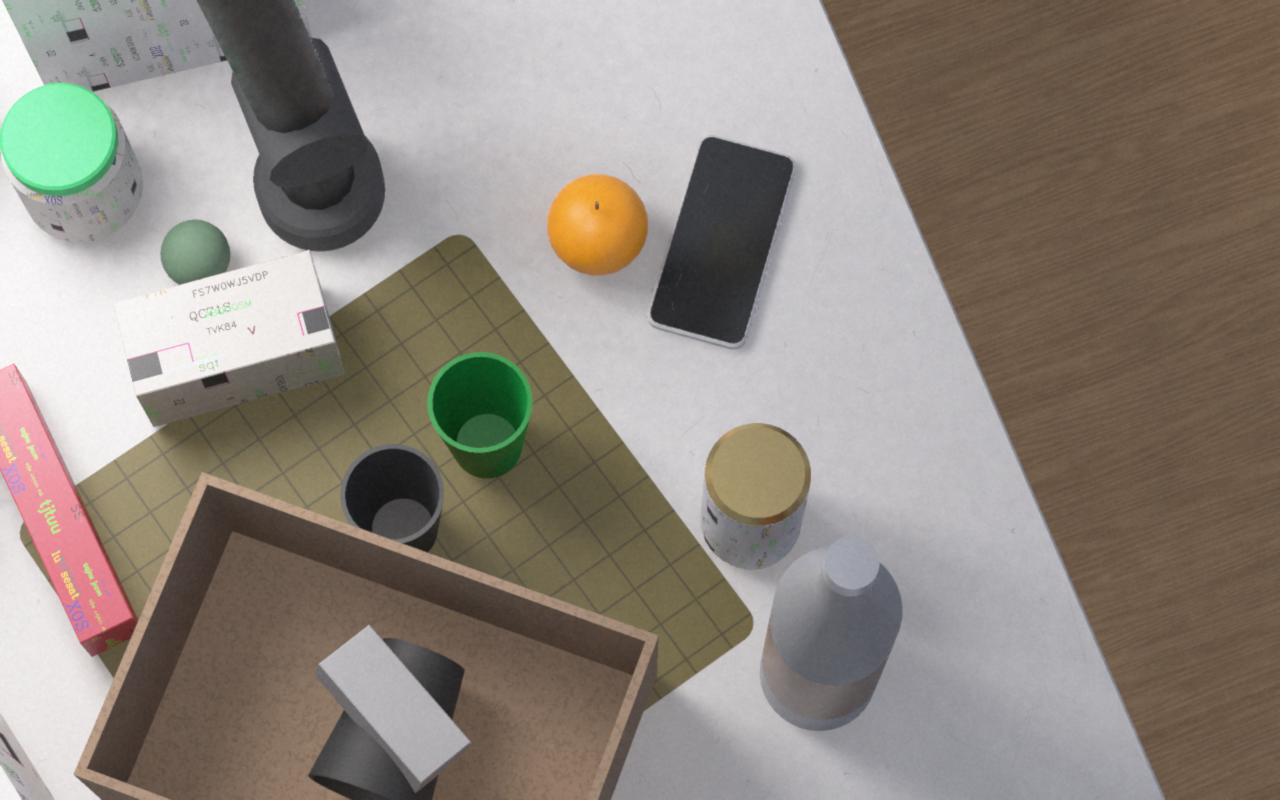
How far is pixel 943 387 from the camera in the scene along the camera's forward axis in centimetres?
192.0

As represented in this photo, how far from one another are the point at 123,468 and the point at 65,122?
0.755 feet

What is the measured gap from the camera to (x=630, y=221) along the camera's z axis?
74.59 inches

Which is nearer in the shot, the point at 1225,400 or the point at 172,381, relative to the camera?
the point at 172,381

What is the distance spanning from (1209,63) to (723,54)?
84.9 cm

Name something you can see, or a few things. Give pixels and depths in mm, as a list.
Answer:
- can [754, 495]: 1771 mm
- jar [70, 162]: 1861 mm

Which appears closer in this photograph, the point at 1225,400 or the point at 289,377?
the point at 289,377

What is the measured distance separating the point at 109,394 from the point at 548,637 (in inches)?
13.45

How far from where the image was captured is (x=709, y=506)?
70.72 inches

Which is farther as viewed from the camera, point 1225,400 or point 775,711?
point 1225,400

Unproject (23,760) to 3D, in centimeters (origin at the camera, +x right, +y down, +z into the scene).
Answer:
(-38.5, 22.5, 179.8)

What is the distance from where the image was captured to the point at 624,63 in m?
1.988

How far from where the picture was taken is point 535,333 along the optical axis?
75.98 inches

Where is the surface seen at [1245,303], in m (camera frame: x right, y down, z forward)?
(0.551, -0.088, 2.621)

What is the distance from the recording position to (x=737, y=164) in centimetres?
195.7

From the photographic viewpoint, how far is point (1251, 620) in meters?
2.535

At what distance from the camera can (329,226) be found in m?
1.915

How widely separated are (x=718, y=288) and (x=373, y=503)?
273mm
